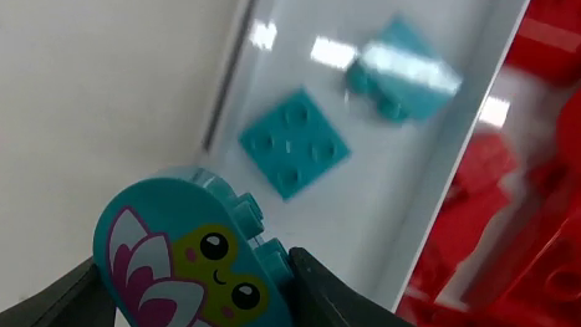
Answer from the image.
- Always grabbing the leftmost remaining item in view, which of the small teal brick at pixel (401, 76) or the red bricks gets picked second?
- the red bricks
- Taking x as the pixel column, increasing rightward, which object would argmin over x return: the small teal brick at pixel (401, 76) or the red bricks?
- the small teal brick
